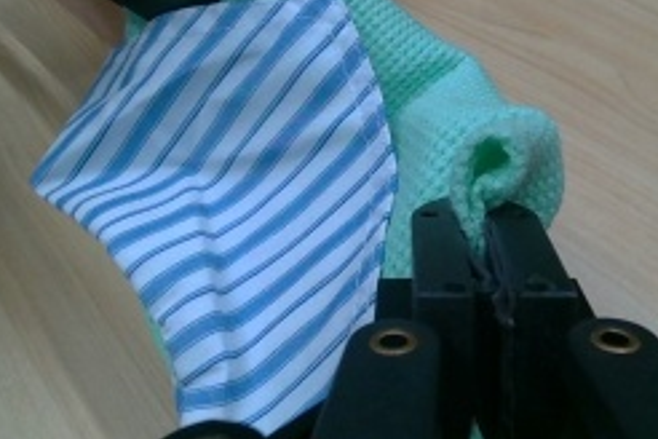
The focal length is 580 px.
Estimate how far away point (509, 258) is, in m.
0.087
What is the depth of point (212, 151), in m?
0.146
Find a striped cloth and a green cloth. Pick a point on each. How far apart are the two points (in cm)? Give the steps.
Striped cloth: at (220, 159), depth ≈ 14.6 cm
Green cloth: at (474, 143), depth ≈ 10.8 cm
Difference across the image ≈ 6.0 cm
Depth difference = 14.6 - 10.8 = 3.8 cm
Total distance = sqrt(difference across the image^2 + depth difference^2) = sqrt(6.0^2 + 3.8^2) = 7.1 cm
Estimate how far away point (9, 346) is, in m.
0.217
